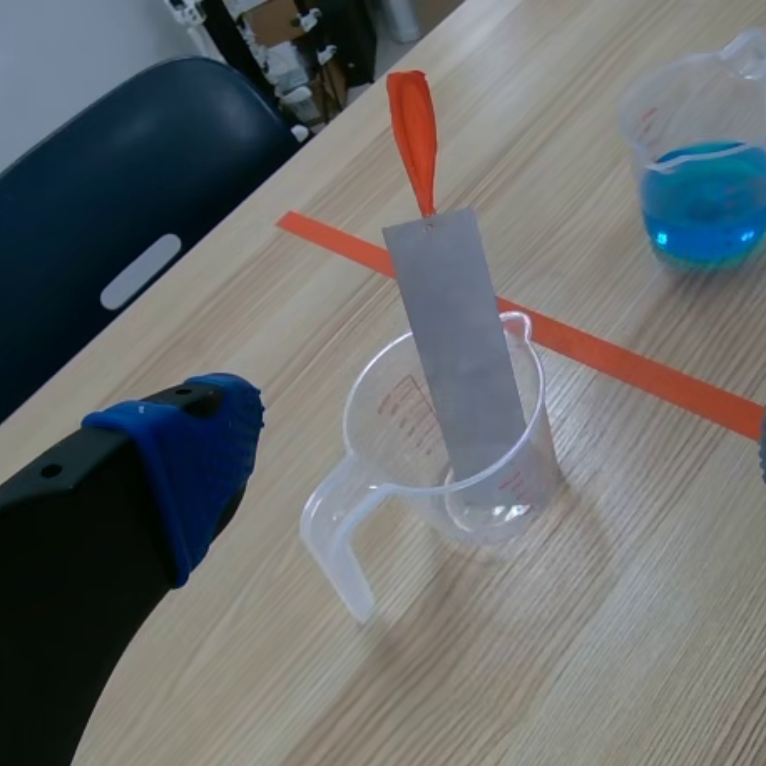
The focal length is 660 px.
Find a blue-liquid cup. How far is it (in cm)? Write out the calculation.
Pixel: (708, 121)
Endpoints: (713, 54), (713, 268)
Apparent size = 268 − 54 = 214 px
True size ≈ 11.8 cm
Distance from the camera = focal length × true size ÷ apparent size = 660 × 11.8 ÷ 214 = 36.4 cm
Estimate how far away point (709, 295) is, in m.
0.382
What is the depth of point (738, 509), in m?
0.309
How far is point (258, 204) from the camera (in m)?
0.588
